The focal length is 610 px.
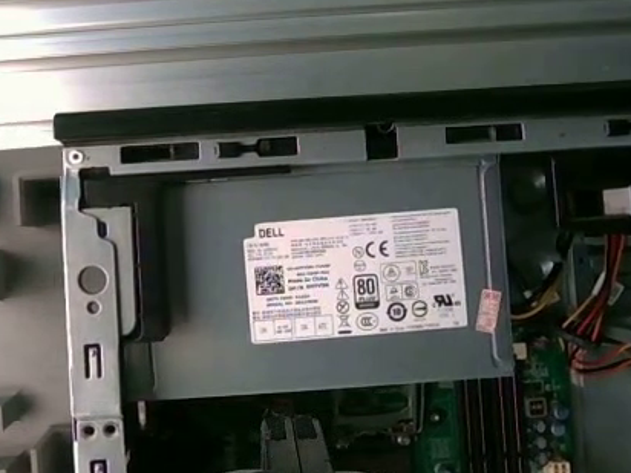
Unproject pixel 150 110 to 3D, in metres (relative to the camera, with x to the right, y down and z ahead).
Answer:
(-0.056, -0.043, 0.200)

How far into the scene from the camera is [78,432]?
0.633ft

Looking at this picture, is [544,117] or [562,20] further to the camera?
[562,20]

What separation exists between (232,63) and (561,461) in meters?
0.303

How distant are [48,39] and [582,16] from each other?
1.107ft

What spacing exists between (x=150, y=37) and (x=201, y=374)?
9.37 inches

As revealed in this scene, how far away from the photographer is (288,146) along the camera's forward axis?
20.5 centimetres

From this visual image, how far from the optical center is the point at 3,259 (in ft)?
1.138

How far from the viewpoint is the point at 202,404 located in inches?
13.73

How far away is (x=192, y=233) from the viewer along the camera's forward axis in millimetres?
211

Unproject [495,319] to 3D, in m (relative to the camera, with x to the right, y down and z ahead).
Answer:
(0.063, 0.029, 0.224)

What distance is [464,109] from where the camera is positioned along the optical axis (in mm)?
212

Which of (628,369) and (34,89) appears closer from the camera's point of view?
(34,89)

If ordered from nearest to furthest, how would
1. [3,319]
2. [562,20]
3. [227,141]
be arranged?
[227,141]
[3,319]
[562,20]

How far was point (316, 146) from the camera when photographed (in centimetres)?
20.6

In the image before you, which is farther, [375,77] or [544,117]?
[375,77]

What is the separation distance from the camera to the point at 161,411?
0.342 meters

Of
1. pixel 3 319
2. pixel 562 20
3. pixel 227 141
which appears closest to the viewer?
pixel 227 141

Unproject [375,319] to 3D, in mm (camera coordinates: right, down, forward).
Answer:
(21, 29, 219)

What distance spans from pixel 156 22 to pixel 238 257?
21.9cm

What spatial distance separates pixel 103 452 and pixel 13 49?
0.273m

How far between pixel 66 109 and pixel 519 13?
0.955 feet

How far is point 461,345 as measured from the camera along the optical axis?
0.732 ft
